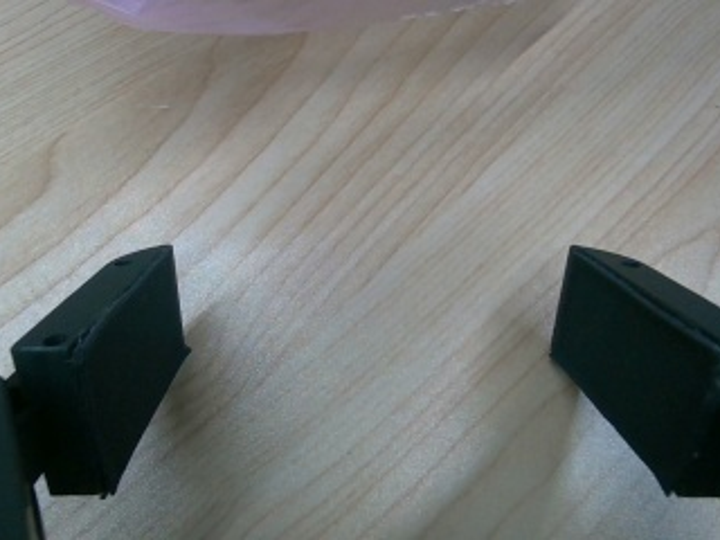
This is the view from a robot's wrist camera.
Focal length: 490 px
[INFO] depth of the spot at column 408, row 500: 9 centimetres
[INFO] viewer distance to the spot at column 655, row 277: 8 centimetres
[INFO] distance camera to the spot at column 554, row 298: 11 centimetres
